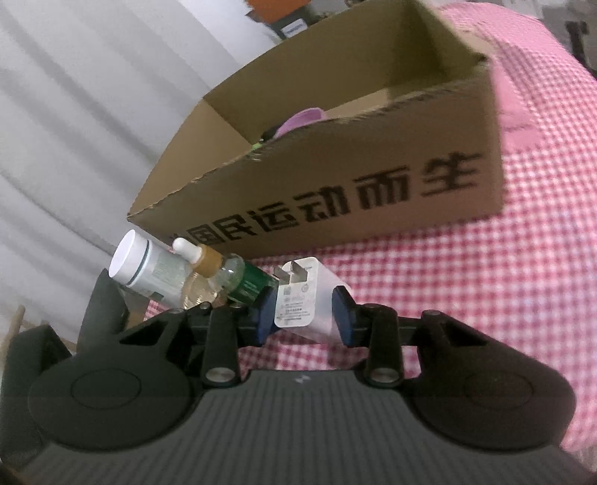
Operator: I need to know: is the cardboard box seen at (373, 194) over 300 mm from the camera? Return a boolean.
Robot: false
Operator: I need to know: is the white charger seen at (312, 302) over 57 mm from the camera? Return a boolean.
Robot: true
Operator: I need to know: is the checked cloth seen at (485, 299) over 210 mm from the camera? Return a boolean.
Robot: false
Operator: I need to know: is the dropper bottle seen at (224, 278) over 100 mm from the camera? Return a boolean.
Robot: true
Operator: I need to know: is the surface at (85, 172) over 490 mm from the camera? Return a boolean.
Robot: true
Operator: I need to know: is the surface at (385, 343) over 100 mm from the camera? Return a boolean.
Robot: false
